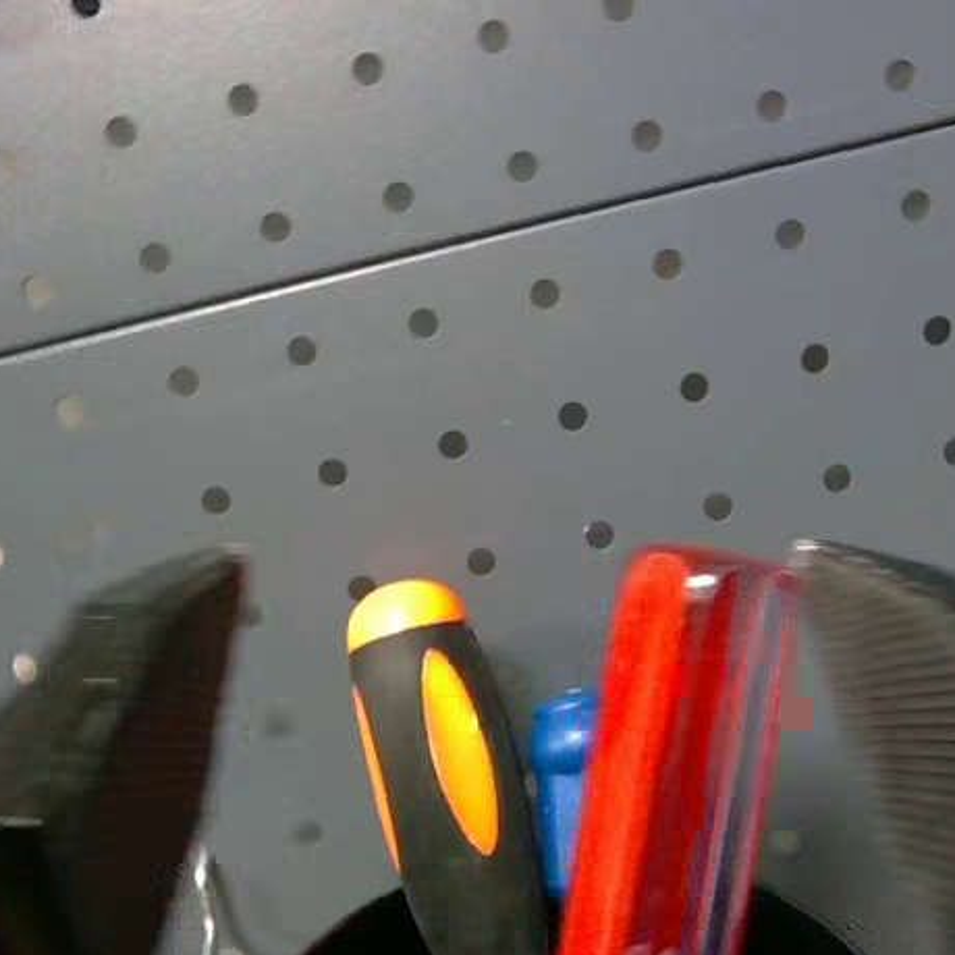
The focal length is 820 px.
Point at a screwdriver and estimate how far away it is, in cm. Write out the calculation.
Pixel: (437, 742)
Endpoints: (379, 809), (520, 776)
Size in the image = √((520 − 379)² + (809 − 776)²) = 145 px
True size ≈ 2.9 cm
Depth = focal length × true size / size in the image = 820 × 2.9 / 145 = 16.4 cm
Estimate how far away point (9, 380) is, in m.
0.207
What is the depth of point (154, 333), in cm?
20.5
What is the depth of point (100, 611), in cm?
8.0
